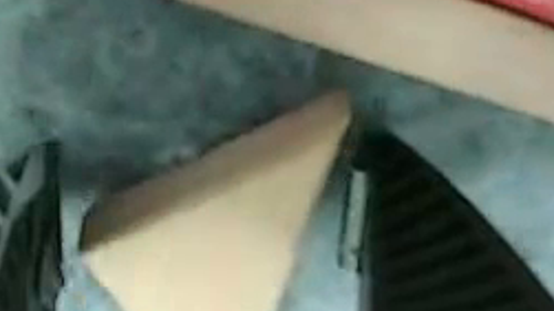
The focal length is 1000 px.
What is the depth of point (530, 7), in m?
0.101
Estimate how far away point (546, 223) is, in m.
0.128
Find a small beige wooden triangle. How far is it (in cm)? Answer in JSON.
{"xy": [210, 261], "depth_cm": 12.2}
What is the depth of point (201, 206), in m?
0.118
